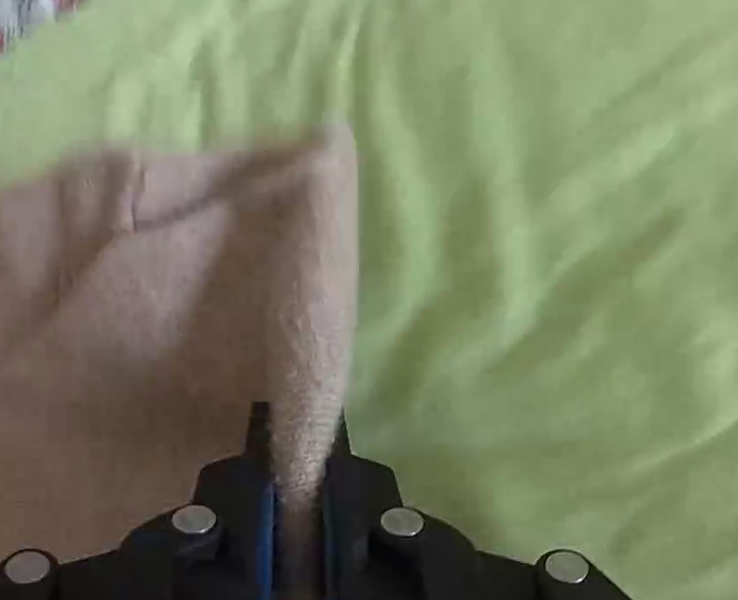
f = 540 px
what depth is pixel (x=670, y=216) at
I need it in cm. Digits only. -> 13.1
Determine whether pixel (x=203, y=341) is positioned farther from the camera than pixel (x=160, y=127). -> no
Who's farther from the camera here, pixel (x=256, y=33) or pixel (x=608, y=259)? -> pixel (x=256, y=33)
Need depth of pixel (x=324, y=398) from the camera. I need it in cm. Digits only. -> 10.3
Pixel (x=518, y=541) closer than 9 centimeters to the lens? -> no
Report the point-to-point distance between pixel (x=518, y=541) and pixel (x=324, y=398). I need it in cm. Digits only. -> 6.0
